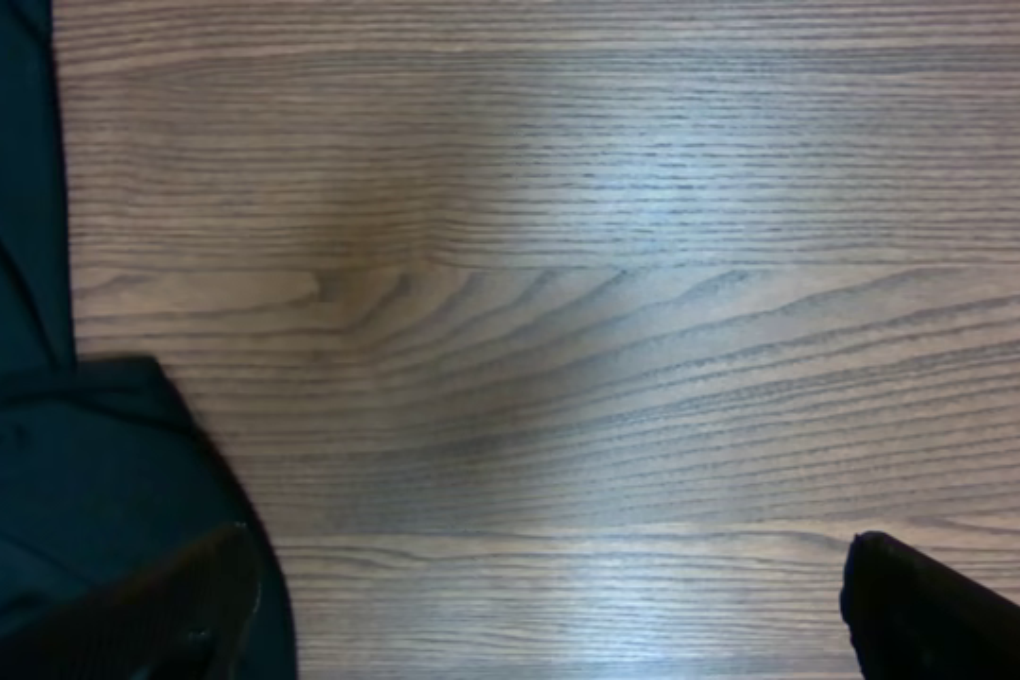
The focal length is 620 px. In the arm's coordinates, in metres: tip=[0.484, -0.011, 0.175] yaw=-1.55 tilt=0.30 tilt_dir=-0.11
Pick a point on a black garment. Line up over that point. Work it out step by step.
Black garment: at (91, 482)
Where the gripper would land: (537, 353)
Error right in the picture ≈ -0.194 m
Error up in the picture ≈ -0.055 m
Picture right, in the arm's axes = (cos(yaw), sin(yaw)) = (cos(-1.55), sin(-1.55)) = (0.021, -1.000)
Picture up, in the arm's axes = (-sin(yaw), cos(yaw)) = (1.000, 0.021)
Move = error right × picture right + error up × picture up = -0.194 × (0.021, -1.000) + (-0.055) × (1.000, 0.021) = (-0.059, 0.193) m
New position = tip + move = (0.484, -0.011) + (-0.059, 0.193) = (0.425, 0.182) m
Distance to move = √((-0.059)² + 0.193²) = 0.202 m
Lined up before moving (within 0.02 m)? 0.202 ≥ 0.02, so no
